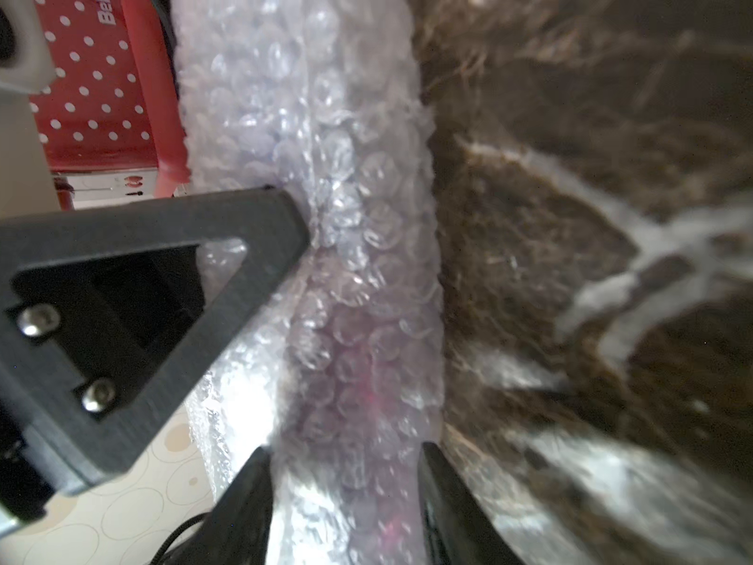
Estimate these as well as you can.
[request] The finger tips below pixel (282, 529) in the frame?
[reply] No.
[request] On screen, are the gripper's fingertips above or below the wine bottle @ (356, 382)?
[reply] Below.
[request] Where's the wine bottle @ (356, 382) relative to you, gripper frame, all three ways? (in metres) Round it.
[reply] Right by 0.00 meters, up by 0.03 meters, forward by 0.00 meters.
